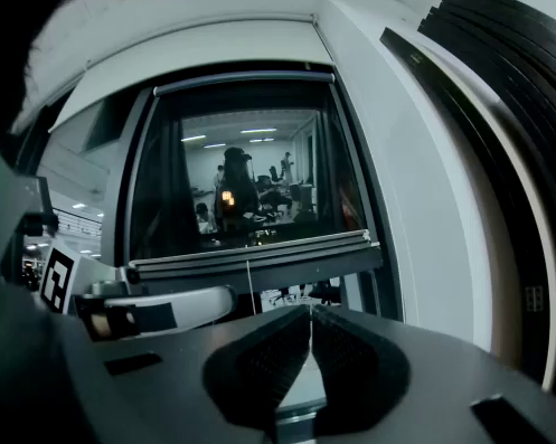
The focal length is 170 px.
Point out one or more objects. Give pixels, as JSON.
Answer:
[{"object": "thin pull cord", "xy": [248, 275]}]

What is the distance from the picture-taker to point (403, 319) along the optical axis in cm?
41.1

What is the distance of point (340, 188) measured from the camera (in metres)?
0.583

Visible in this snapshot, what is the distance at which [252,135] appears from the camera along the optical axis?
59.4 centimetres

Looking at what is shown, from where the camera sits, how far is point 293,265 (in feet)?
1.560

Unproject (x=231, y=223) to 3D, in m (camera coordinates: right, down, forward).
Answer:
(-0.144, 0.003, 0.518)

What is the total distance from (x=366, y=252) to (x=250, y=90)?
2.676 feet

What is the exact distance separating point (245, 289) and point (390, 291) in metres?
0.468

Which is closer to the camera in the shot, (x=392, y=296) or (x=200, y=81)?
(x=392, y=296)

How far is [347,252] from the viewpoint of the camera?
494mm

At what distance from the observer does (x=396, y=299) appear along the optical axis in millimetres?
437

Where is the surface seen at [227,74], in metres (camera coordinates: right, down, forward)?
(-0.260, -0.678, 0.640)

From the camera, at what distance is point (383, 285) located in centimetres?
50.1

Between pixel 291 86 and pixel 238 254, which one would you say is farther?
pixel 291 86

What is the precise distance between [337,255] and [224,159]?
1.617 ft

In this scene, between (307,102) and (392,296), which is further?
(307,102)

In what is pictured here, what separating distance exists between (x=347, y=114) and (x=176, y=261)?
0.828 meters

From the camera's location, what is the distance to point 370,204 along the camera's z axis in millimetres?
525
